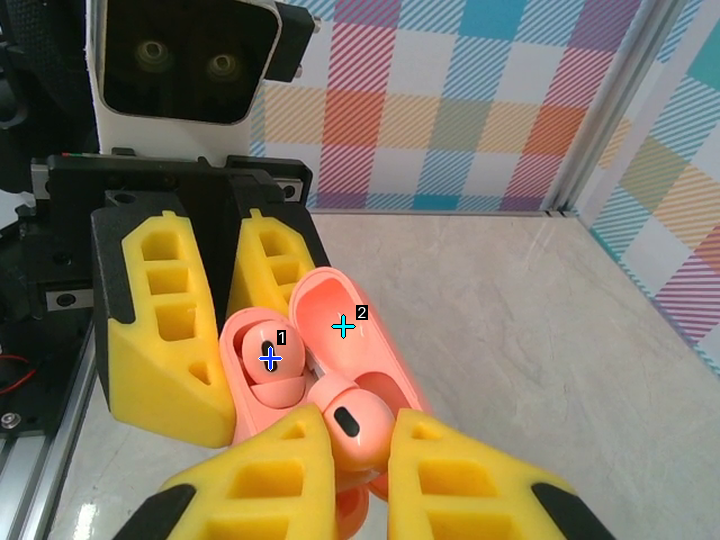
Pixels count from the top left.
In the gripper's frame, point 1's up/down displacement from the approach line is 9 millimeters up.
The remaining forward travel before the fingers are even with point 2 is 27 millimeters.
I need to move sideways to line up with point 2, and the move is 4 millimeters left.
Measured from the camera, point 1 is 102 millimeters away.
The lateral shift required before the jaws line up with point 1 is 21 millimeters left.
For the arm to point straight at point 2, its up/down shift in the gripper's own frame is 10 millimeters up.
